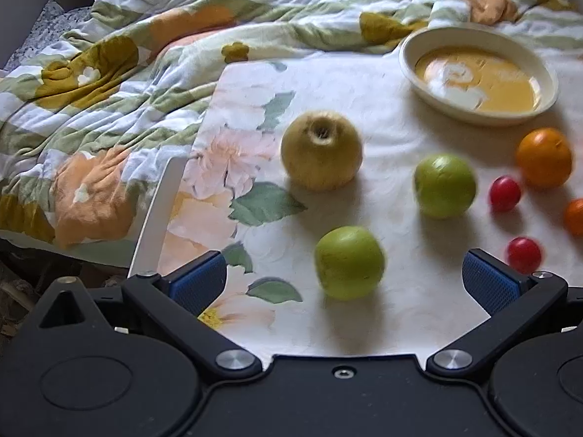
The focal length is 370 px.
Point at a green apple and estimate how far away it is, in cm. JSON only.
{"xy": [350, 258], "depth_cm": 23.3}
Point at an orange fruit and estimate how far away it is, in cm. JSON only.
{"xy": [542, 153], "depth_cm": 29.2}
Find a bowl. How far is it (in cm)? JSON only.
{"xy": [419, 44], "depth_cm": 44.3}
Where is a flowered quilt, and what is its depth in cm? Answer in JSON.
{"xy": [59, 160], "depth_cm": 61.6}
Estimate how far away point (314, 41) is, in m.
0.81
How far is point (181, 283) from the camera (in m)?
0.11
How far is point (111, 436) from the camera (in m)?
0.04
